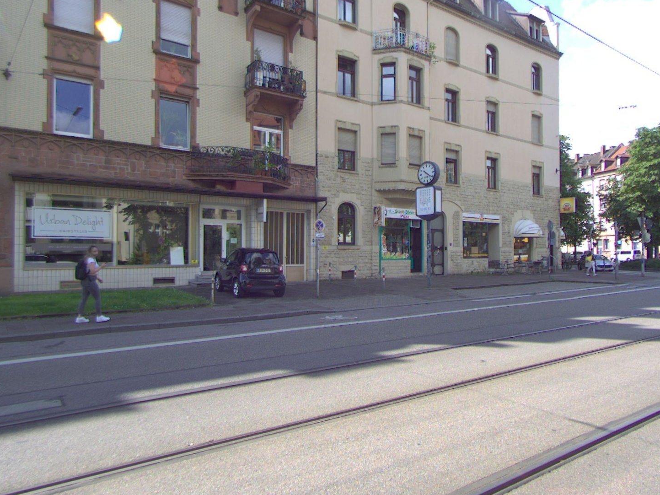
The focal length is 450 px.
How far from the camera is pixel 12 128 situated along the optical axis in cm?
1412

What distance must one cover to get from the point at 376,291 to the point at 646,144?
131 ft

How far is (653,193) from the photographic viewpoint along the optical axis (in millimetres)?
44334

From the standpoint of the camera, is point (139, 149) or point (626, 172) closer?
point (139, 149)

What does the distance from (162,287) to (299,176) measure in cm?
875

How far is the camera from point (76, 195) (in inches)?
623

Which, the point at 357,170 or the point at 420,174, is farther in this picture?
the point at 357,170

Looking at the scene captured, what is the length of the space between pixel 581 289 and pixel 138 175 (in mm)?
17971

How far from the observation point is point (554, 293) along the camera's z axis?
1722 centimetres

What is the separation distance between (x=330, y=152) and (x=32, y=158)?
39.4 ft

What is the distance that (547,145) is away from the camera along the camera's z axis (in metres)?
32.3

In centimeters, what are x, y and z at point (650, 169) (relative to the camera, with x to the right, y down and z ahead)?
(2969, -698, 4204)

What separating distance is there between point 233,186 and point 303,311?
744cm

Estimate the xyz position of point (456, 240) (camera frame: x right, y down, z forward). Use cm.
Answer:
(743, -37, 2653)

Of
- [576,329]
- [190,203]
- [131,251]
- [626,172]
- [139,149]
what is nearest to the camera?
[576,329]

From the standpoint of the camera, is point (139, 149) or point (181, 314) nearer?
point (181, 314)

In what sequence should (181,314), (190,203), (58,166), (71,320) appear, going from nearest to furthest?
(71,320) < (181,314) < (58,166) < (190,203)

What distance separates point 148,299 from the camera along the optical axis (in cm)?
1150

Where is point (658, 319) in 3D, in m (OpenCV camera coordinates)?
(7.04, 1.48, 9.77)

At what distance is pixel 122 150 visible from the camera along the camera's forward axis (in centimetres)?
1606

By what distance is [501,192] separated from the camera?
29114 millimetres

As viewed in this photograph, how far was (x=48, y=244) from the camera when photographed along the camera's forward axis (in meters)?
14.7

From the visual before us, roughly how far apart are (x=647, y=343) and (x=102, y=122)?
16543 mm
